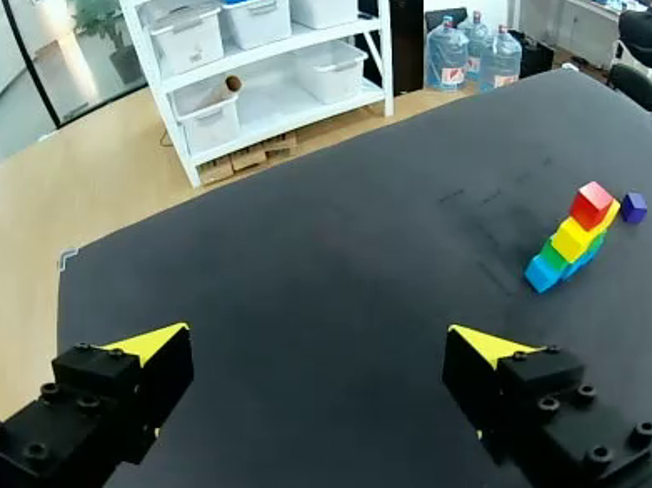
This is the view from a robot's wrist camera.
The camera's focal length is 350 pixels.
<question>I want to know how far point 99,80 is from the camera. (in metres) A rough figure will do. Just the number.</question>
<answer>2.31</answer>
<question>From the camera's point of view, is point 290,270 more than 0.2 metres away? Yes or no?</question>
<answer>yes</answer>
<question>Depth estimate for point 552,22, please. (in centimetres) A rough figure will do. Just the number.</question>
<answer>227</answer>
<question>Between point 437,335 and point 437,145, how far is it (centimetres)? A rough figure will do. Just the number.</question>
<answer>30</answer>
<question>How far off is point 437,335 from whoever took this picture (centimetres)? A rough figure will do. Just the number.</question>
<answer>32</answer>
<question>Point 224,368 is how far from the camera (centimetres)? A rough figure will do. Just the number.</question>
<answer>31</answer>
